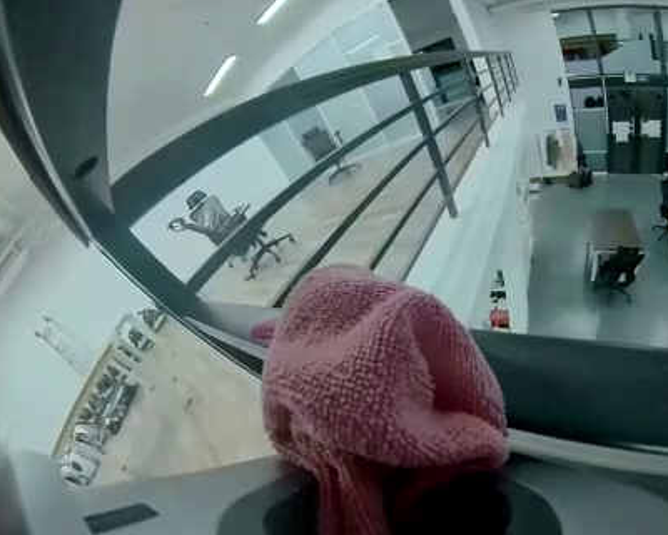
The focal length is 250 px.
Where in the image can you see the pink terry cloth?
(383, 370)

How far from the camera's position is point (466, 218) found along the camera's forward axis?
144.2 centimetres

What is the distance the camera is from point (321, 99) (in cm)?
77.0

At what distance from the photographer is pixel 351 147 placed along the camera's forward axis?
899 millimetres

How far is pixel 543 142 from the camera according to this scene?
5.199 m

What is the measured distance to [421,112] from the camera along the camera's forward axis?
4.093 feet

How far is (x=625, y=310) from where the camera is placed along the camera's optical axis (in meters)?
2.322

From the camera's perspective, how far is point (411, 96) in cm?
120.9

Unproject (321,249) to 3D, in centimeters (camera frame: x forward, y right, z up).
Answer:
(78.5, -3.8, 5.3)

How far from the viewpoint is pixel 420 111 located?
1.242 metres
